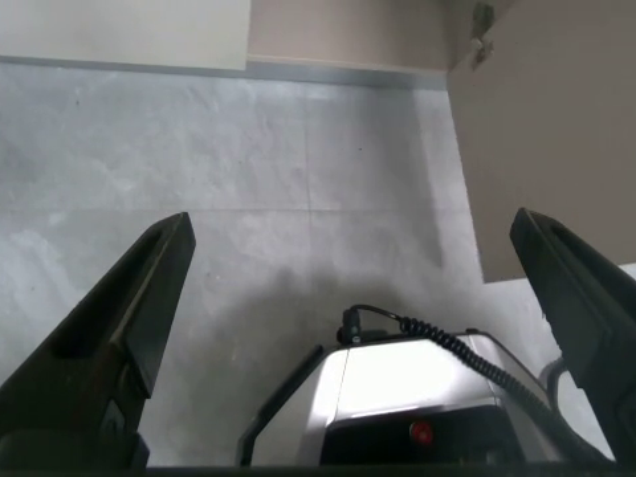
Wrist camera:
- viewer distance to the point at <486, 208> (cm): 74
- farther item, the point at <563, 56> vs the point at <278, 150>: point at <278, 150>
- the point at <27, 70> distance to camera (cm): 75
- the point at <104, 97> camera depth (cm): 78
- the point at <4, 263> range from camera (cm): 69
